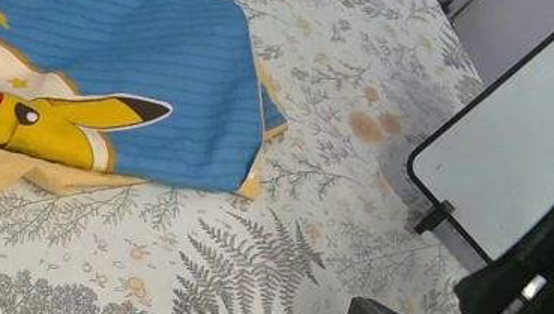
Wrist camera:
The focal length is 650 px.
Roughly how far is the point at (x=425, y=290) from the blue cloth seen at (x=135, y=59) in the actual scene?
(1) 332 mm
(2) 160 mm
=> 1
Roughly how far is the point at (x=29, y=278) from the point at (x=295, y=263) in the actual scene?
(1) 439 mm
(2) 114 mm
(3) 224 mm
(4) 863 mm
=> 3
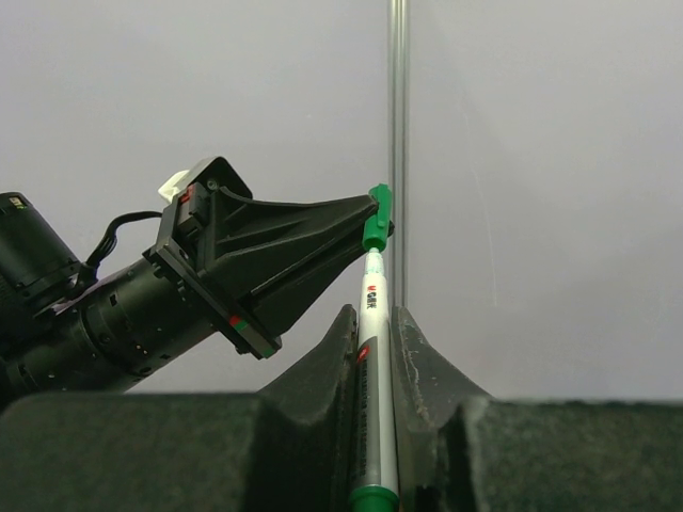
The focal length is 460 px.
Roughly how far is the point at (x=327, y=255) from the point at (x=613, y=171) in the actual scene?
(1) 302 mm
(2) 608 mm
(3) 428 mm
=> 2
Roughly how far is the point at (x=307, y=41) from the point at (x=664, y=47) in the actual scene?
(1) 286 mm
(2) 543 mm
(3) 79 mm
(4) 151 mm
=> 2
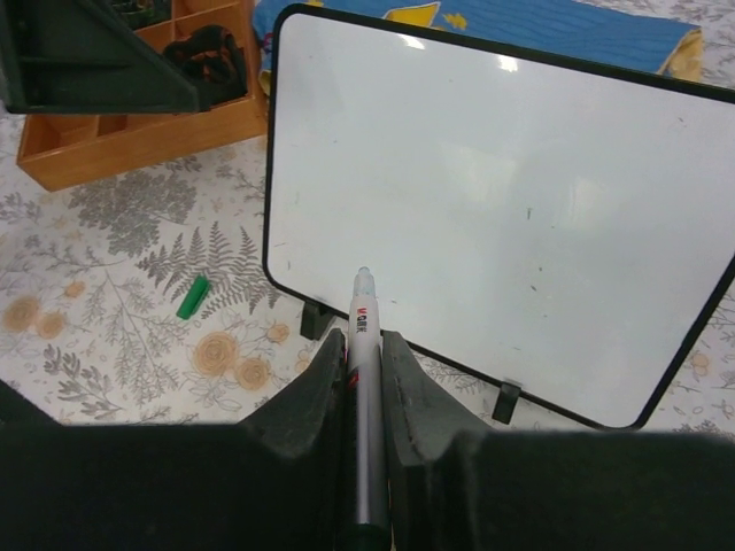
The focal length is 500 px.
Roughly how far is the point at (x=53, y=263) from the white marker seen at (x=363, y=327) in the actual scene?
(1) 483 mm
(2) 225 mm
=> 1
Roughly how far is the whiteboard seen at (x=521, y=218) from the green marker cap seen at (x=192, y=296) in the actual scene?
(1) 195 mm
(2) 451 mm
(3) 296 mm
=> 3
